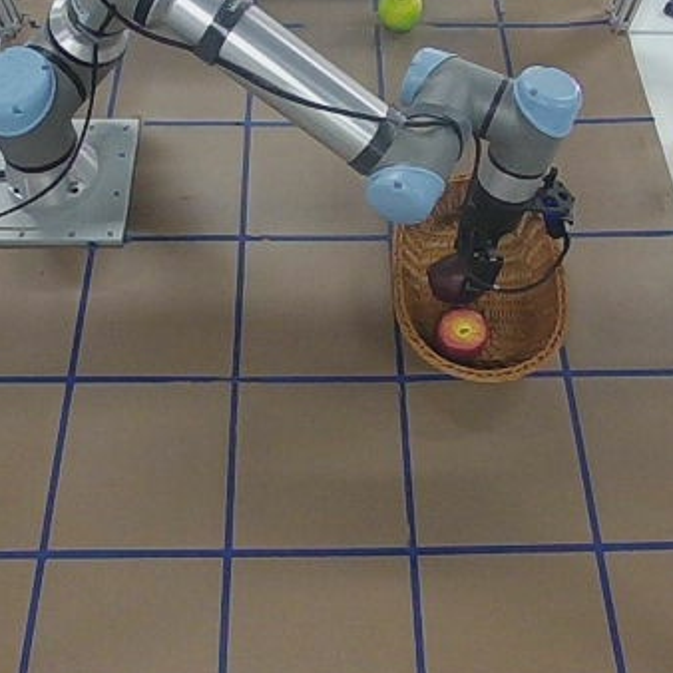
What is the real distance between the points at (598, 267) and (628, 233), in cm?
8.3
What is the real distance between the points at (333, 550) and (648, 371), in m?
0.517
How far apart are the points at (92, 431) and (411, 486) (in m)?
0.446
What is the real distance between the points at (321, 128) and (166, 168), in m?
0.551
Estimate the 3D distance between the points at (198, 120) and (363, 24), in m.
0.384
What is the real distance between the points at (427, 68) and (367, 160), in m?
0.145
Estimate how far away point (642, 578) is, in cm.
92.6
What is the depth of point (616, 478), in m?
0.985
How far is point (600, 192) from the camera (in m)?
1.219
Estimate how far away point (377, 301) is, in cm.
112.1
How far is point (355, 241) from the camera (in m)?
1.177
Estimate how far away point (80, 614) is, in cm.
90.9
